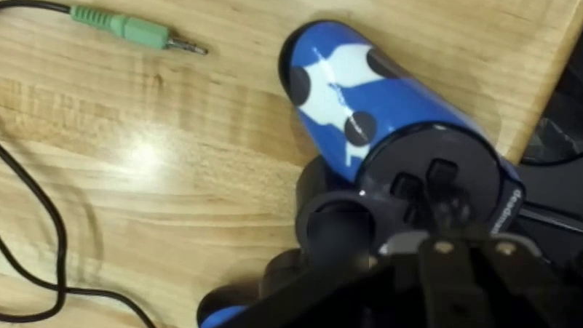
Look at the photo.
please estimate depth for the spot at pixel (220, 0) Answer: Approx. 201 mm.
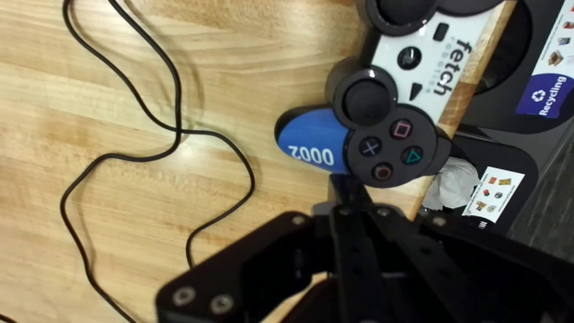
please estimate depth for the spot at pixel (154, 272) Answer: Approx. 302 mm.
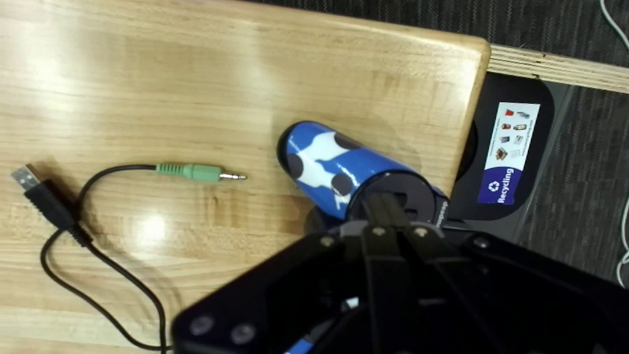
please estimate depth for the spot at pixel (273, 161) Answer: Approx. 215 mm.
